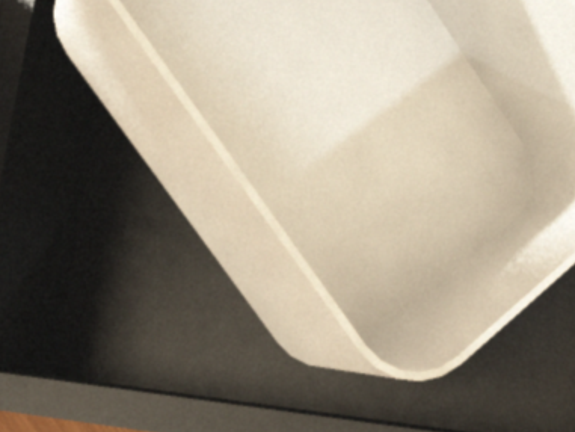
The estimated distance from the bin seen at column 356, row 86 to pixel column 213, row 44 is 5.3 cm.
The distance of pixel column 512, row 325 from pixel column 507, row 123 is about 8.7 cm.
A straight line from pixel column 465, row 197 to pixel column 215, row 260 would be 12.6 cm long.
In this image, the depth of the bin seen at column 356, row 86 is roughly 39.0 cm.
Between pixel column 512, row 325 and pixel column 213, row 44, the nearer to the camera turns out to be pixel column 213, row 44.
By my estimate, pixel column 44, row 203 is 46.3 cm from the camera.
The vector from pixel column 489, row 151 to pixel column 44, row 203 has a length of 18.5 cm.
Seen from the camera, pixel column 215, row 260 lies further off than pixel column 489, row 151 by about 7.3 cm.
